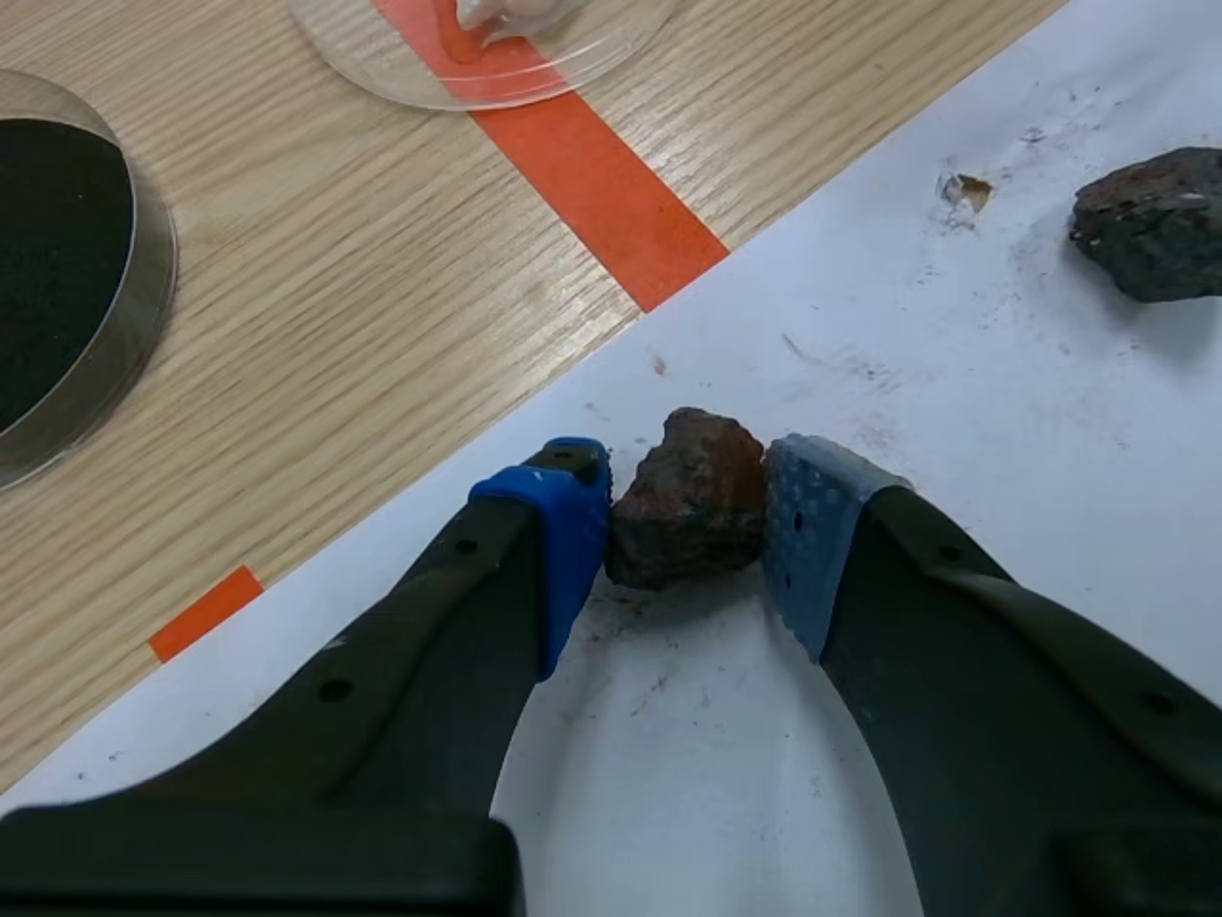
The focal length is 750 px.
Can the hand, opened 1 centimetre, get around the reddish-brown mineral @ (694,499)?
no
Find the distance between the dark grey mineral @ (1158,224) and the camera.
11.9 centimetres or so.
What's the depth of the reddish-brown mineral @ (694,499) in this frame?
Close to 12.2 centimetres.
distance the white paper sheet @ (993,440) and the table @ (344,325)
About 11.6 centimetres.
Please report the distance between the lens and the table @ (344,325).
About 13.8 centimetres.
